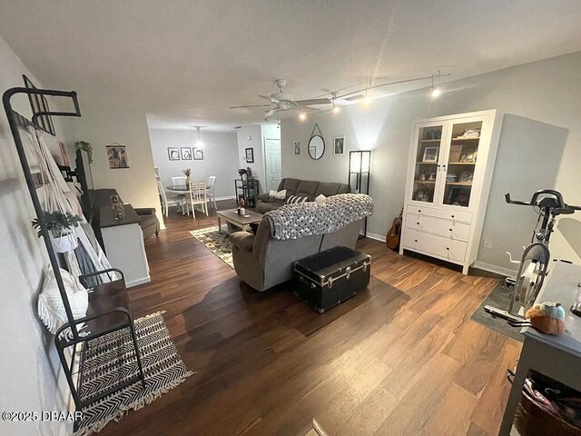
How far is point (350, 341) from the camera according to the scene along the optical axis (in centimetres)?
197

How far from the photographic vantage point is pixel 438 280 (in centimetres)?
288

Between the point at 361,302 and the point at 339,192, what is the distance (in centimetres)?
242

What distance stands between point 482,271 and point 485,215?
73 centimetres

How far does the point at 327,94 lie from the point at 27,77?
3.37 m

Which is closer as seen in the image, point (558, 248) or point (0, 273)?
point (0, 273)

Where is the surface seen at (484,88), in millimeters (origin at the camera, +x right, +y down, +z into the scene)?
(2314, -1545, 2791)

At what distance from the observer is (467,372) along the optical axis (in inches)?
65.7

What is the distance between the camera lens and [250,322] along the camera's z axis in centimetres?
221

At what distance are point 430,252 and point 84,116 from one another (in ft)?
20.1

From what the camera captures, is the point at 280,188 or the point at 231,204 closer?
the point at 280,188

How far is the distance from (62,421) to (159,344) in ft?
2.34

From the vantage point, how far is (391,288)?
271 cm

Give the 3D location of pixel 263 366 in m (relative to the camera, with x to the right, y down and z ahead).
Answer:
(-0.20, 1.11, 1.74)

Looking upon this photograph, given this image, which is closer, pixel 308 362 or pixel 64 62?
pixel 308 362

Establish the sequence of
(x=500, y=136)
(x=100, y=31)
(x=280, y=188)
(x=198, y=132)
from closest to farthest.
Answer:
(x=100, y=31) < (x=500, y=136) < (x=280, y=188) < (x=198, y=132)

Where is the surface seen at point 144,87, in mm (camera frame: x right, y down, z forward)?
(-1864, -1667, 2990)

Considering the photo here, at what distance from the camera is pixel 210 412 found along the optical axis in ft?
4.72

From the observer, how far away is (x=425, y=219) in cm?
329

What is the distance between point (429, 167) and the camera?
10.8ft

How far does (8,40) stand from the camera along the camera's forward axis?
1734 mm

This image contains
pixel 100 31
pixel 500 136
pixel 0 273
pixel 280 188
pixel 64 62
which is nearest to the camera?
pixel 0 273

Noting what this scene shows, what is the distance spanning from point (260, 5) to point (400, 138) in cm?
300
